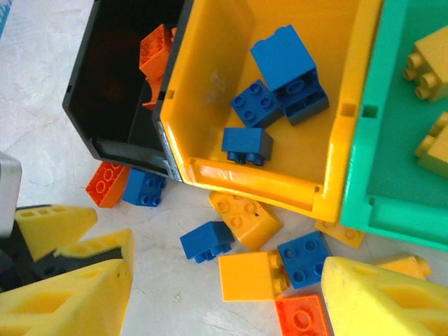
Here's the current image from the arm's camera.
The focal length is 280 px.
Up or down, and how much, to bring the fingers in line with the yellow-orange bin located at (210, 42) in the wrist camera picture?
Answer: up 7 centimetres
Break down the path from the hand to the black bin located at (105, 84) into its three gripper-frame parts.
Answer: left 12 centimetres, up 3 centimetres and forward 21 centimetres
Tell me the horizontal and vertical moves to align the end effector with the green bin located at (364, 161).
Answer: right 7 centimetres and up 2 centimetres
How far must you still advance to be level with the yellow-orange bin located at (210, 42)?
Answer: 16 centimetres
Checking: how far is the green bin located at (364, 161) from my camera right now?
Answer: 13 centimetres
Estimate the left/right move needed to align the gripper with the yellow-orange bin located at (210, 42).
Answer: left 1 centimetre
